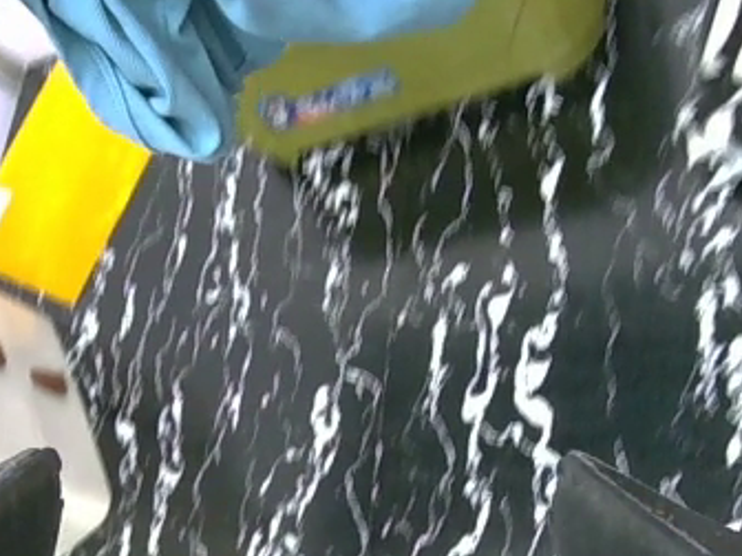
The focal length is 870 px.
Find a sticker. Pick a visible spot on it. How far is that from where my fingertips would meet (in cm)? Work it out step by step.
Where the fingertips would meet: pixel (296, 464), depth ≈ 14.9 cm
Sticker: pixel (285, 111), depth ≈ 72.4 cm
Ahead = object depth − fingertip depth = 72.4 − 14.9 = 57.5 cm
Right of the fingertips ≈ -1.6 cm
Down from the fingertips ≈ -22.0 cm
Straight-line distance = √(ahead² + right² + down²) = √(57.5² + (-1.6)² + (-22.0)²) = 61.6 cm
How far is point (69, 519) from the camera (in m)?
0.765
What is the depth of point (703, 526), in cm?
10.0
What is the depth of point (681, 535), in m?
0.099
